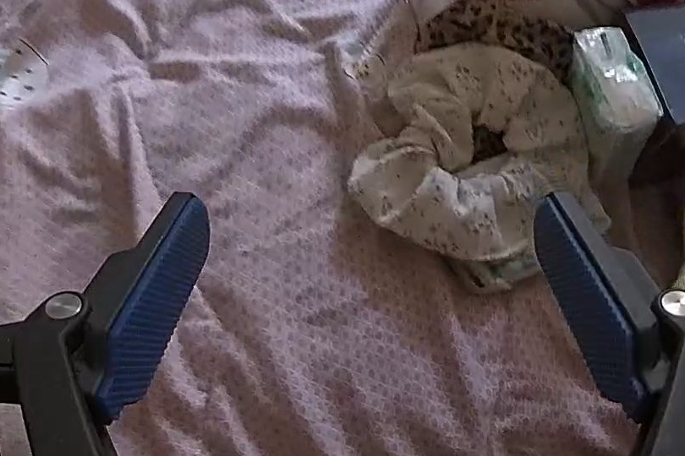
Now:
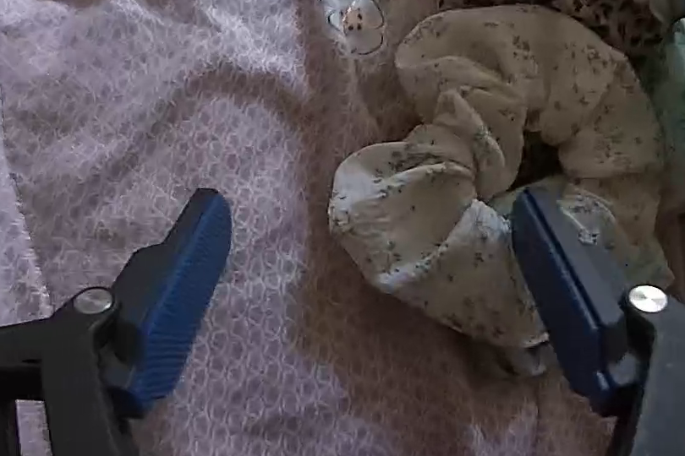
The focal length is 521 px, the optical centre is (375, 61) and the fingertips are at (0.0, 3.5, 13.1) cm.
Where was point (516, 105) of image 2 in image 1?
[458, 108]
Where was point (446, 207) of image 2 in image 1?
[418, 174]
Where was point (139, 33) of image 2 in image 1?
[226, 93]
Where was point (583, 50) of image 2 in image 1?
[508, 66]
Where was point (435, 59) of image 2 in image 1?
[408, 87]
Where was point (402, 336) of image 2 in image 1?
[403, 260]
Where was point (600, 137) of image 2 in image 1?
[530, 123]
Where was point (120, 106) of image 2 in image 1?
[220, 138]
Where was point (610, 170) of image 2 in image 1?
[538, 144]
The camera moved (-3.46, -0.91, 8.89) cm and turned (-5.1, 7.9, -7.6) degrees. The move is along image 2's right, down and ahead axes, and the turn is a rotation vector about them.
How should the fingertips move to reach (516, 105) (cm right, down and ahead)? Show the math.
Match in image 1: (458, 108)
Lens distortion: small
With the camera's turn undone = (458, 108) rotated by (5.1, -7.9, 7.6) degrees = (382, 67)
Shift in x = 382 − 516 = -134 px
Pixels from centre = 382 − 375 = 7 px
Depth = (focal length × move right − pixels from centre × move ahead) ÷ shift = (521 × (-3.46) − 7 × 8.89) ÷ (-134) = (-1802.66 − 62.23) ÷ (-134) = -1864.89 ÷ (-134) = 13.9 cm
Right of the camera = (x − centre x) × depth ÷ focal length = (516 − 375) × 13.9 ÷ 521 = 3.8 cm
Down from the camera = (y − centre y) × depth ÷ focal length = (105 − 61) × 13.9 ÷ 521 = 1.2 cm
From the fingertips = (right, down, depth) − fingertips = (3.8, 1.2, 13.9) − (0.0, 3.5, 13.1) = (3.8, -2.3, 0.8) cm
Between the fingers? no
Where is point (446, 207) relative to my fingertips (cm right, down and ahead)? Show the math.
Match in image 1: (418, 174)
Lens distortion: small
With the camera's turn undone = (418, 174) rotated by (5.1, -7.9, 7.6) degrees = (334, 126)
Shift in x = 334 − 446 = -112 px
Pixels from centre = 334 − 375 = -41 px
Depth = (focal length × move right − pixels from centre × move ahead) ÷ shift = (521 × (-3.46) − (-41) × 8.89) ÷ (-112) = (-1802.66 − (-364.49)) ÷ (-112) = -1438.17 ÷ (-112) = 12.8 cm
Right of the camera ≈ 1.8 cm
Down from the camera ≈ 3.8 cm
From the fingertips = (right, down, depth) − fingertips = (1.8, 3.8, 12.8) − (0.0, 3.5, 13.1) = (1.8, 0.3, -0.3) cm
Between the fingers? yes
